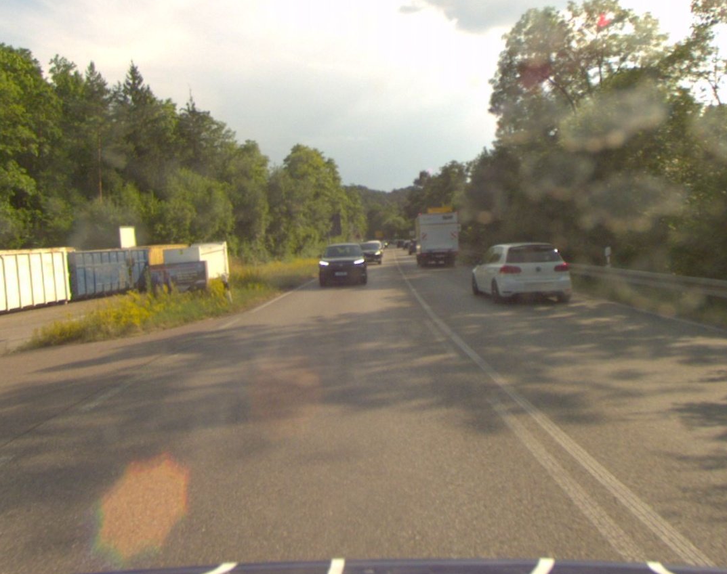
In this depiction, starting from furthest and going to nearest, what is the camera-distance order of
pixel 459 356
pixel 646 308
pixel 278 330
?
1. pixel 646 308
2. pixel 278 330
3. pixel 459 356

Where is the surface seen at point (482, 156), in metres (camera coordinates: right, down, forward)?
(7.71, -8.63, 40.43)

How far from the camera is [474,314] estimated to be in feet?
44.9

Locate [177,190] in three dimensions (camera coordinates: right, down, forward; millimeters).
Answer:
(-14863, -7706, 47990)

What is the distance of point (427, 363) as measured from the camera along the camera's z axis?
27.9 feet

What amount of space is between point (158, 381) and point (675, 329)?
8517 millimetres

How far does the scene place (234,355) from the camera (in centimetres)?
958

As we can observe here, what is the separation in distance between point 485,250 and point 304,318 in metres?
29.8

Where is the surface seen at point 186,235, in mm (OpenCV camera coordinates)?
(-12411, -3626, 42205)

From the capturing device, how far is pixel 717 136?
2146 cm

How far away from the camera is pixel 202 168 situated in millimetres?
66804

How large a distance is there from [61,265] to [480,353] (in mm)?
24520

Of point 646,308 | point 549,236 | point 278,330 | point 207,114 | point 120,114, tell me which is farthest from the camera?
point 207,114

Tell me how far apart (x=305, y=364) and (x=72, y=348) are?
697cm

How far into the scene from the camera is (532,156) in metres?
27.7

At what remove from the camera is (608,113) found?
739 inches

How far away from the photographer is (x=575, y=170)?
20923mm

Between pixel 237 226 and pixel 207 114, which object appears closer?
pixel 237 226

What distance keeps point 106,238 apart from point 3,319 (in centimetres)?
1933

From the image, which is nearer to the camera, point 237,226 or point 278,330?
point 278,330

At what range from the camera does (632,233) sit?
1954 cm

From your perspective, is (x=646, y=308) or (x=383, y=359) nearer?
(x=383, y=359)

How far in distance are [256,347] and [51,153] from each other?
43.8 metres
